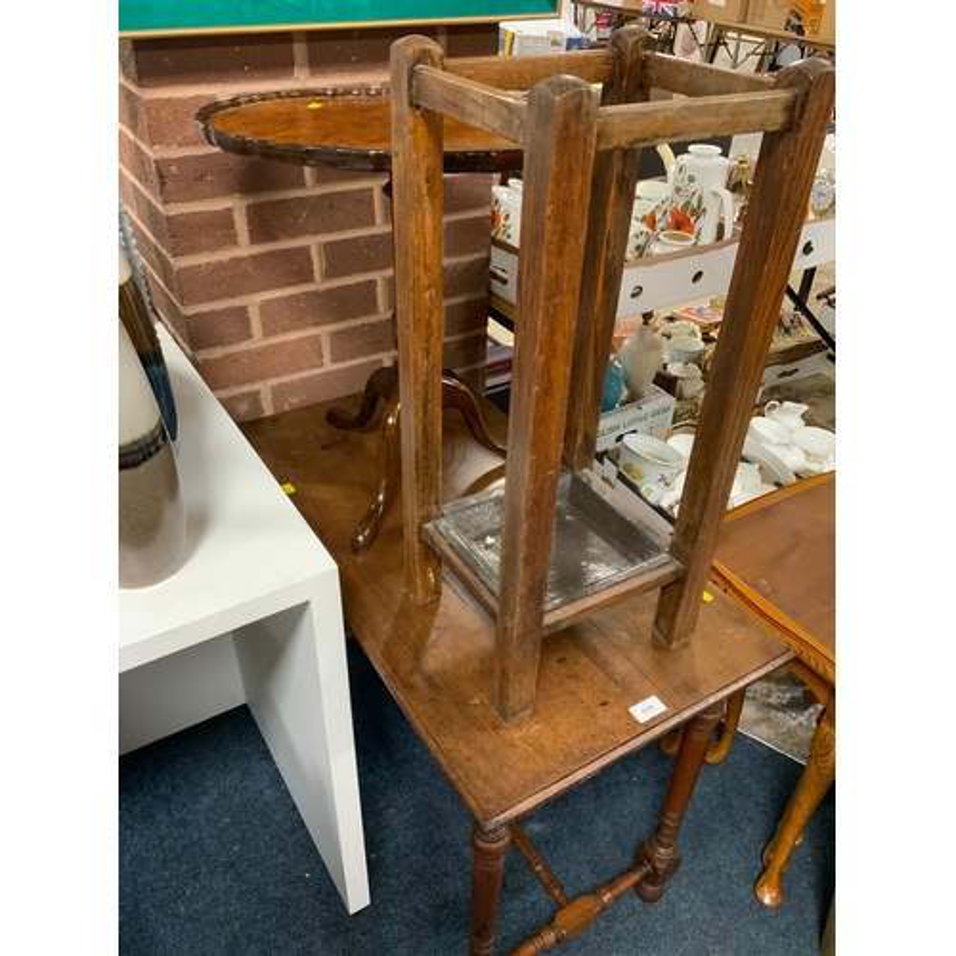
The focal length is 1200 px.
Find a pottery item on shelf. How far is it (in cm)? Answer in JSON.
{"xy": [146, 480], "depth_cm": 131.2}
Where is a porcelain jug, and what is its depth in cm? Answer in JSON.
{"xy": [700, 194], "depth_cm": 220.4}
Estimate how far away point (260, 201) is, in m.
1.892
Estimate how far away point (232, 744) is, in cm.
222.0
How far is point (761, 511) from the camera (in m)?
2.035
